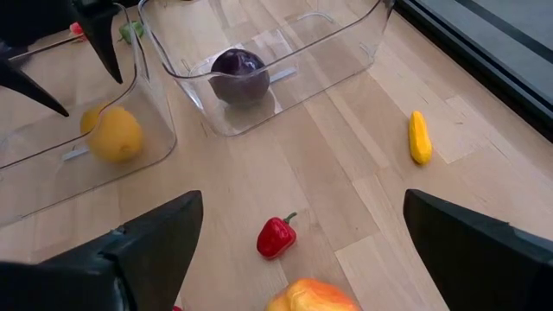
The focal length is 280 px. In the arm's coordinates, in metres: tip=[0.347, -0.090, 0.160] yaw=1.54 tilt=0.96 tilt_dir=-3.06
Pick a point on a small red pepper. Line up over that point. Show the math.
Small red pepper: at (276, 237)
Where the gripper would land: (315, 281)
Offset right in the image ~ -0.030 m
Offset up in the image ~ 0.033 m
Image right, in the arm's axes = (cos(yaw), sin(yaw)) = (cos(1.54), sin(1.54)) = (0.031, 1.000)
Image up, in the arm's axes = (-sin(yaw), cos(yaw)) = (-1.000, 0.031)
Move = offset right * image right + offset up * image up = -0.030 * (0.031, 1.000) + 0.033 * (-1.000, 0.031) = (-0.034, -0.029) m
Goal = tip + move = (0.347, -0.090) + (-0.034, -0.029) = (0.313, -0.119) m
Length of the move = sqrt((-0.034)**2 + (-0.029)**2) = 0.045 m
Lined up already (within 0.02 m)? 0.045 >= 0.02, so no
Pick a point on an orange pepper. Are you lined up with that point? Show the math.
Orange pepper: at (312, 296)
Where the gripper would land: (315, 281)
Offset right in the image ~ -0.001 m
Offset up in the image ~ -0.019 m
Image right, in the arm's axes = (cos(yaw), sin(yaw)) = (cos(1.54), sin(1.54)) = (0.031, 1.000)
Image up, in the arm's axes = (-sin(yaw), cos(yaw)) = (-1.000, 0.031)
Move = offset right * image right + offset up * image up = -0.001 * (0.031, 1.000) + (-0.019) * (-1.000, 0.031) = (0.019, -0.002) m
Goal = tip + move = (0.347, -0.090) + (0.019, -0.002) = (0.366, -0.092) m
Length of the move = sqrt(0.019**2 + (-0.002)**2) = 0.019 m
Lined up (within 0.02 m)? 0.019 < 0.02, so yes
